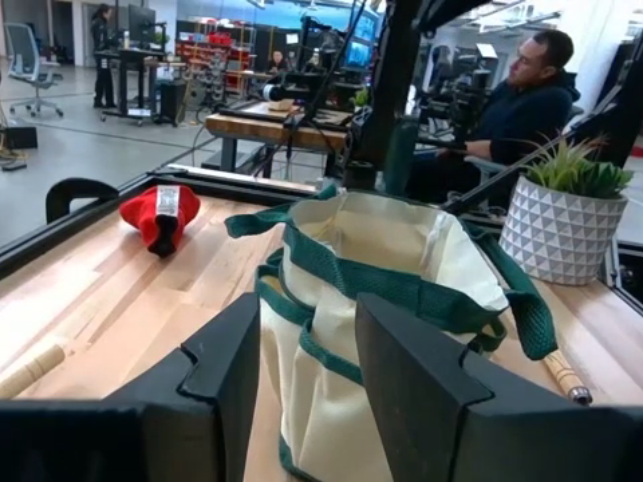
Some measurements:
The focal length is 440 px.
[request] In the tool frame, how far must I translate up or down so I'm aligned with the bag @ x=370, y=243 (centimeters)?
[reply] down 6.7 cm
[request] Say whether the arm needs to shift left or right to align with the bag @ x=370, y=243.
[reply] right
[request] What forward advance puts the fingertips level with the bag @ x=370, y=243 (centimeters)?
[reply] 24.6 cm
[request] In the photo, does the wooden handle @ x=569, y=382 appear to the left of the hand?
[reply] no
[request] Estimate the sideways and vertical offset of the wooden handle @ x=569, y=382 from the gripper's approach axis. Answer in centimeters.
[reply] right 25.3 cm; down 18.7 cm
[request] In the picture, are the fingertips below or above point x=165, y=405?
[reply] above
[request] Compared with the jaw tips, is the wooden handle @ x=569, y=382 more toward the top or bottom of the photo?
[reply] bottom
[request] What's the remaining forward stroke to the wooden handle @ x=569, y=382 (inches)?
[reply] 8.6 in
